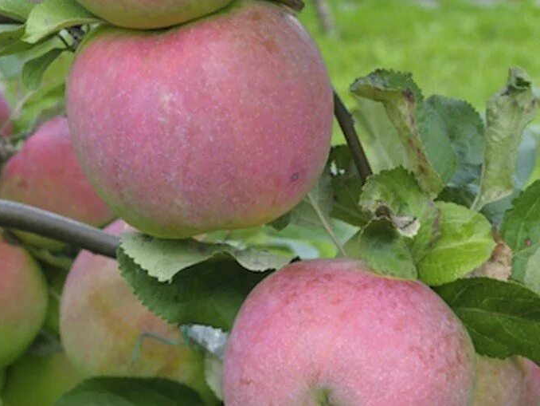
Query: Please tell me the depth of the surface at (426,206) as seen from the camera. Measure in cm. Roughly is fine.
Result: Around 59 cm.
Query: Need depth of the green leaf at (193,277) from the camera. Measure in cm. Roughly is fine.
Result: Maybe 61 cm.
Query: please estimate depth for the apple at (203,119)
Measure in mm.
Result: The depth is 552 mm.
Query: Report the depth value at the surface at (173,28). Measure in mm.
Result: The camera is 569 mm from the surface at (173,28).
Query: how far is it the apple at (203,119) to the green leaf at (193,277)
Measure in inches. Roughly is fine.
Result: About 3 in, straight-line.
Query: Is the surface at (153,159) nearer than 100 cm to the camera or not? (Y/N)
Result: Y
